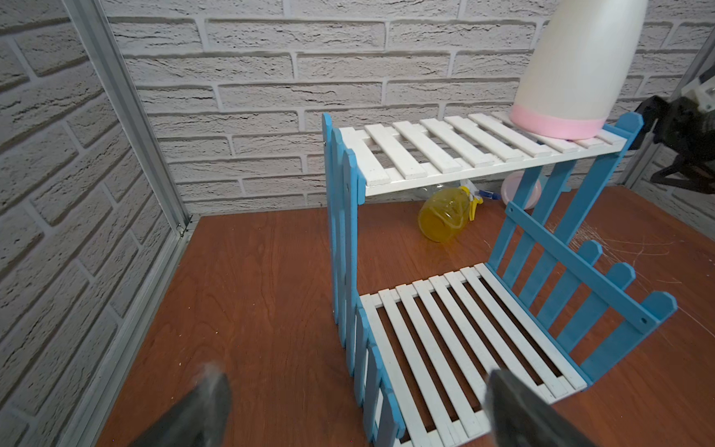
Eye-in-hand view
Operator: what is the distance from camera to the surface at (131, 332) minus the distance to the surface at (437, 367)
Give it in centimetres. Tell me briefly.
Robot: The extra depth of the surface at (131, 332) over the surface at (437, 367) is 7.8 centimetres.
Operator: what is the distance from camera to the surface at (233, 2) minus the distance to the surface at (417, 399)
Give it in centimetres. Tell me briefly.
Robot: The extra depth of the surface at (233, 2) over the surface at (417, 399) is 11.1 centimetres.
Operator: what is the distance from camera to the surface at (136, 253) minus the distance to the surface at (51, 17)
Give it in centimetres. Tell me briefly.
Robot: The extra depth of the surface at (136, 253) over the surface at (51, 17) is 13.9 centimetres.
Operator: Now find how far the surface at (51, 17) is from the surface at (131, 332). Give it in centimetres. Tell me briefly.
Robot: Taking depth into account, the surface at (131, 332) and the surface at (51, 17) are 43.0 centimetres apart.
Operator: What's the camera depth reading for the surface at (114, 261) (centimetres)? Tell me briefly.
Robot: The z-distance from the camera to the surface at (114, 261) is 45.9 centimetres.
